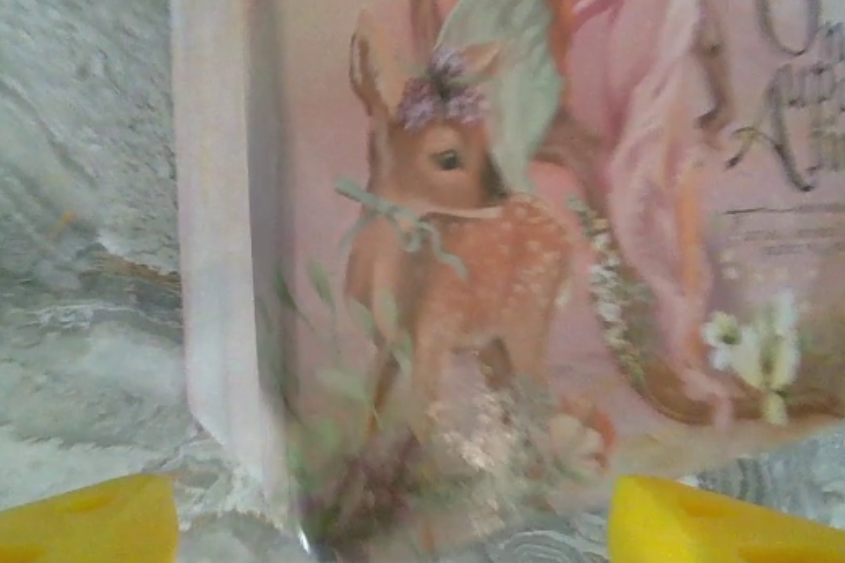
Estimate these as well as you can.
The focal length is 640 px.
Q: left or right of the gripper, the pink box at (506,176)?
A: Right
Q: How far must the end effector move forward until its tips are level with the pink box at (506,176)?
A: 40 millimetres
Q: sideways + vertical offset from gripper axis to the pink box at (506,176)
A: Right 20 millimetres / up 39 millimetres
